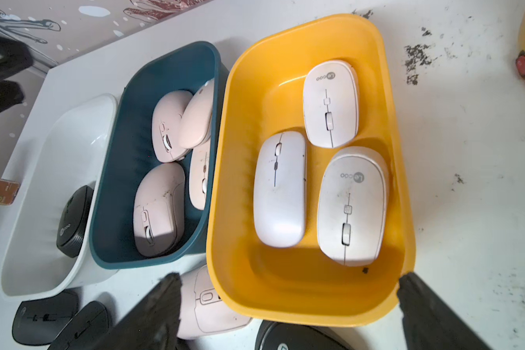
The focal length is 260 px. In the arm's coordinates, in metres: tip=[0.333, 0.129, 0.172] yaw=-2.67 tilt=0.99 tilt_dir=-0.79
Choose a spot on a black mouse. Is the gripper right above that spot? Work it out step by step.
Black mouse: at (293, 348)
Where the gripper would land: (367, 282)
Offset right in the image ~ -0.057 m
Offset up in the image ~ -0.043 m
Image right, in the arm's axes = (cos(yaw), sin(yaw)) = (cos(-2.67), sin(-2.67)) = (-0.891, -0.454)
Image up, in the arm's axes = (-sin(yaw), cos(yaw)) = (0.454, -0.891)
Move = offset right * image right + offset up * image up = -0.057 * (-0.891, -0.454) + (-0.043) * (0.454, -0.891) = (0.031, 0.064) m
Target = tip + move = (0.333, 0.129) + (0.031, 0.064) = (0.364, 0.193) m
Distance to move = sqrt(0.031**2 + 0.064**2) = 0.071 m
Lined up (within 0.02 m)? 0.071 >= 0.02, so no
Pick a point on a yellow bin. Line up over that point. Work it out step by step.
Yellow bin: at (280, 284)
Where the gripper would land: (367, 282)
Offset right in the image ~ -0.079 m
Offset up in the image ~ -0.003 m
Image right, in the arm's axes = (cos(yaw), sin(yaw)) = (cos(-2.67), sin(-2.67)) = (-0.891, -0.454)
Image up, in the arm's axes = (-sin(yaw), cos(yaw)) = (0.454, -0.891)
Move = offset right * image right + offset up * image up = -0.079 * (-0.891, -0.454) + (-0.003) * (0.454, -0.891) = (0.069, 0.039) m
Target = tip + move = (0.333, 0.129) + (0.069, 0.039) = (0.402, 0.168) m
Distance to move = sqrt(0.069**2 + 0.039**2) = 0.079 m
Lined up before the move (within 0.02 m)? 0.079 >= 0.02, so no
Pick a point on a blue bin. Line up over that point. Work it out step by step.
Blue bin: at (181, 71)
Where the gripper would land: (367, 282)
Offset right in the image ~ -0.223 m
Offset up in the image ~ 0.245 m
Image right, in the arm's axes = (cos(yaw), sin(yaw)) = (cos(-2.67), sin(-2.67)) = (-0.891, -0.454)
Image up, in the arm's axes = (-sin(yaw), cos(yaw)) = (0.454, -0.891)
Move = offset right * image right + offset up * image up = -0.223 * (-0.891, -0.454) + 0.245 * (0.454, -0.891) = (0.310, -0.117) m
Target = tip + move = (0.333, 0.129) + (0.310, -0.117) = (0.643, 0.012) m
Distance to move = sqrt(0.310**2 + (-0.117)**2) = 0.331 m
Lined up before the move (within 0.02 m)? 0.331 >= 0.02, so no
